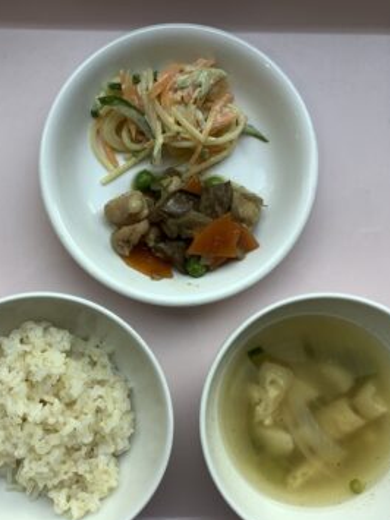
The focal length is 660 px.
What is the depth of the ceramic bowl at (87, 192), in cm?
34.5
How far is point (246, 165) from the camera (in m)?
0.327
